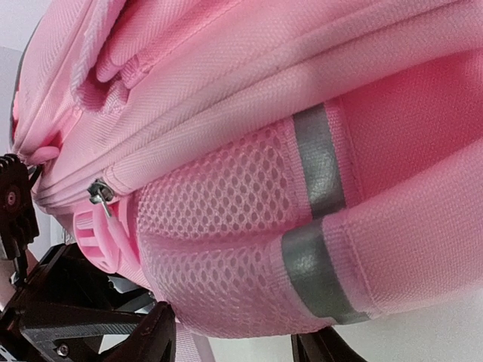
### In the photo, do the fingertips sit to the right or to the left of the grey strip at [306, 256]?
Left

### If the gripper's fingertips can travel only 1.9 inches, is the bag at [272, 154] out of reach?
Yes

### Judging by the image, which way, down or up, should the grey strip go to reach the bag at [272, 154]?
Up

